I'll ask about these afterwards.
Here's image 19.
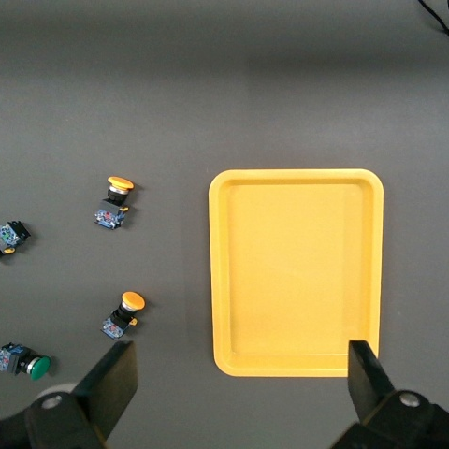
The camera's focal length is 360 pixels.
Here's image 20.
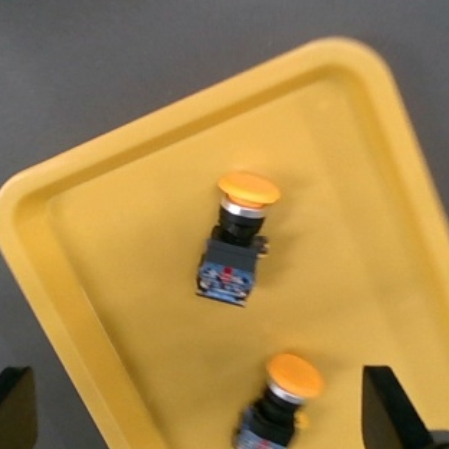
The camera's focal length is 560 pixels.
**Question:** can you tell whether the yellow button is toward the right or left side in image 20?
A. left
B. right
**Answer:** B. right

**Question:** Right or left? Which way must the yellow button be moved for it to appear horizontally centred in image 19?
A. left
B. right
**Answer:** B. right

